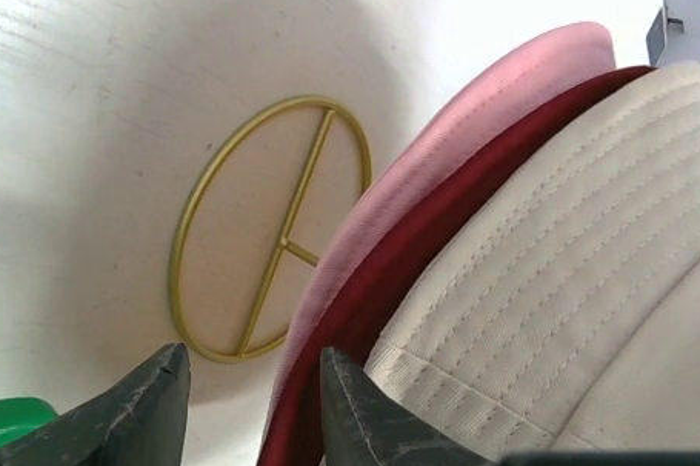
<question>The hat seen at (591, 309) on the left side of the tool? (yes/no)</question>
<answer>no</answer>
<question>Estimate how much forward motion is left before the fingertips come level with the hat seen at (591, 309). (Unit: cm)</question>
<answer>about 1.3 cm</answer>
